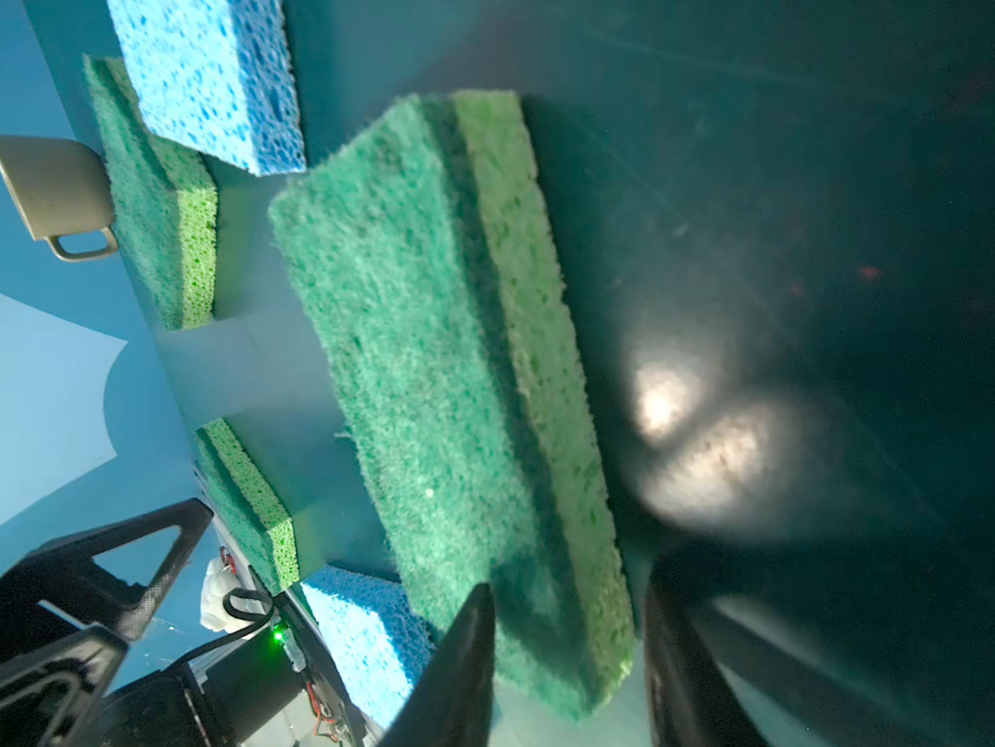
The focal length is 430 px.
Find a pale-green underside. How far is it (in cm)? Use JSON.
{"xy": [434, 349], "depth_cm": 7.9}
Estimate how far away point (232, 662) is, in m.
0.350
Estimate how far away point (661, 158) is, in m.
0.067
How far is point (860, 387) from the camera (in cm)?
5.9
